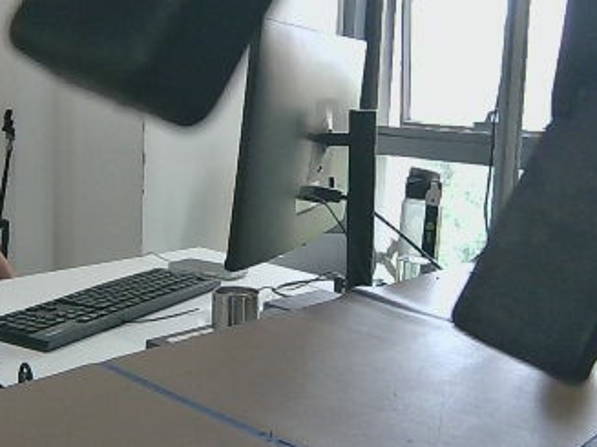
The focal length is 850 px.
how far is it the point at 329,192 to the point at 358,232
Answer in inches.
about 3 in
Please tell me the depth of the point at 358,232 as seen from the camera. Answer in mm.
about 1268 mm
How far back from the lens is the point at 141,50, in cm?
about 12 cm
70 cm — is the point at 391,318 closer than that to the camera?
no
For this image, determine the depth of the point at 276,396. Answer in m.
about 0.75 m
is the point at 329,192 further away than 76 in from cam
no
